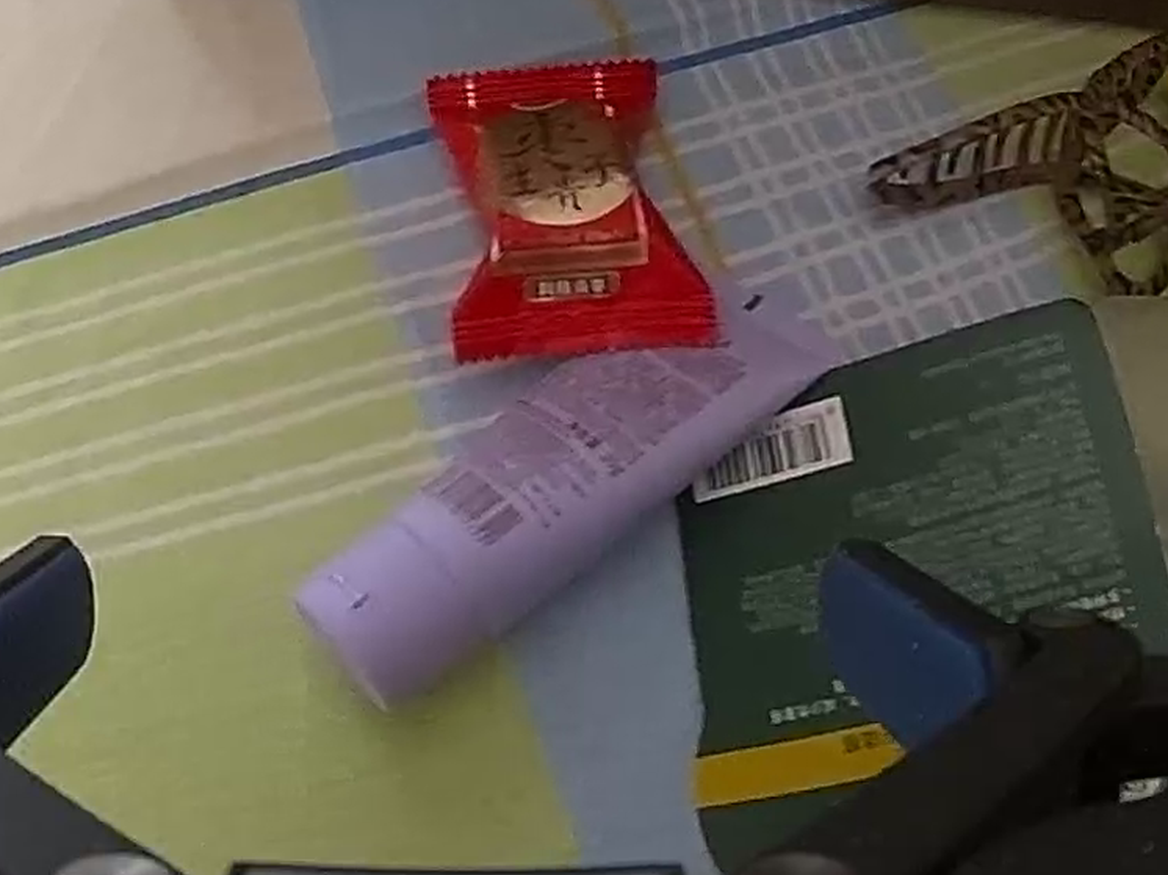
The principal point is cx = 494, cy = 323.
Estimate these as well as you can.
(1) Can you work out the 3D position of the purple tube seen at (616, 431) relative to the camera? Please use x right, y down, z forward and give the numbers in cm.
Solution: (2.9, 3.0, 21.0)
